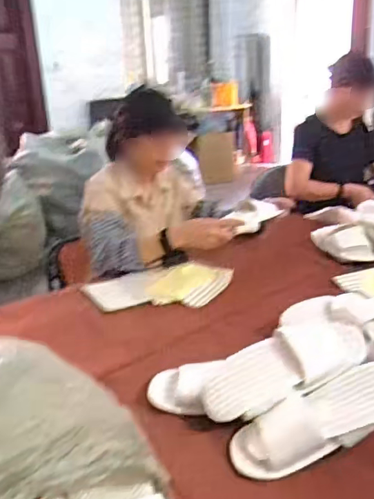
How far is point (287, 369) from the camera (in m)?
0.756
